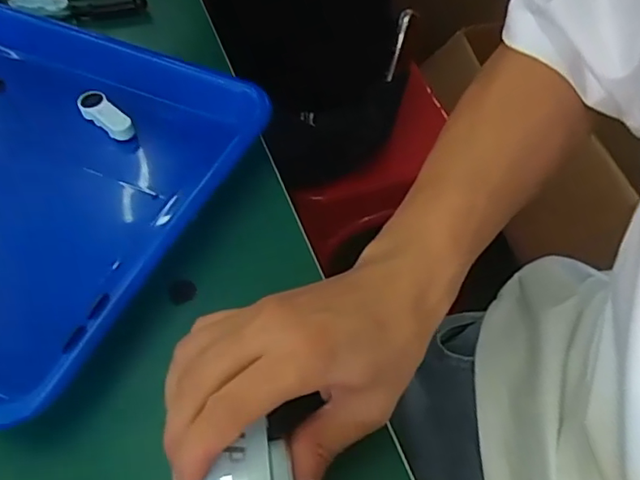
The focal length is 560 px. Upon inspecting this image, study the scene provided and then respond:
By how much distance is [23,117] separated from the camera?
1.278ft

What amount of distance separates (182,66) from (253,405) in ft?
0.823

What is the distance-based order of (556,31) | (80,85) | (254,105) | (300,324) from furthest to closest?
(80,85) → (254,105) → (556,31) → (300,324)

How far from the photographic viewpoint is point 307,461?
0.772 feet

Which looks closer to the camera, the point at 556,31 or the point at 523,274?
the point at 556,31

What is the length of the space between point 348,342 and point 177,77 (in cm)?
23.9

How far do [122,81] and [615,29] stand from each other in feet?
1.007

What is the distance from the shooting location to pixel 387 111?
703 millimetres

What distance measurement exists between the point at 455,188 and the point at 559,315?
0.115 m

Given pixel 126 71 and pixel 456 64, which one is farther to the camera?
pixel 456 64

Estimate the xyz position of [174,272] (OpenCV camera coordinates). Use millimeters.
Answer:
(-80, 18, 309)

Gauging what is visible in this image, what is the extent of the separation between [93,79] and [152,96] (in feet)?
0.154

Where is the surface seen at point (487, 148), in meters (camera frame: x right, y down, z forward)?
(0.088, -0.048, 0.299)

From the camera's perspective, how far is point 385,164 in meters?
0.754

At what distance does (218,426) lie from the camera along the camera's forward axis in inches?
8.36

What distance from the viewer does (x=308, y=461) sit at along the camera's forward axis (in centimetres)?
23.5

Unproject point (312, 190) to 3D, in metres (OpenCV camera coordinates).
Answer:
(-0.009, -0.064, 0.733)

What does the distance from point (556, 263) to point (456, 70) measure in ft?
3.350

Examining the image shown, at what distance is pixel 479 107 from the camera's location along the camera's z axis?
0.312m

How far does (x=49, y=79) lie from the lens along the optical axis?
408 mm

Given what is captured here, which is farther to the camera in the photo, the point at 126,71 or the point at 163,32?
the point at 163,32

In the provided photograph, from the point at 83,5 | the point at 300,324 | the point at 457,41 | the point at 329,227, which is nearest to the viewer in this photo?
the point at 300,324

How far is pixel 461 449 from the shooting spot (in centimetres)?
33.3
